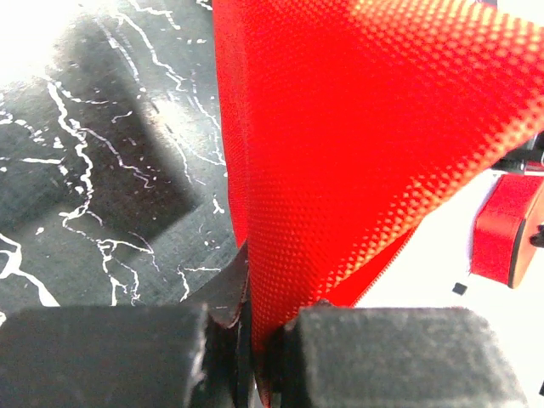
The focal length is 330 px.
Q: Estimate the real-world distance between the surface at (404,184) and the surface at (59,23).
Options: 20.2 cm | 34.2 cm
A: 20.2 cm
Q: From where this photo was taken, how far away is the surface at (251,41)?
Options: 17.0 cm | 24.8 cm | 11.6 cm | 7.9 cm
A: 7.9 cm
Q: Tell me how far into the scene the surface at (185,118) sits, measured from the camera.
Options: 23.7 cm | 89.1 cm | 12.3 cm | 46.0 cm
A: 23.7 cm
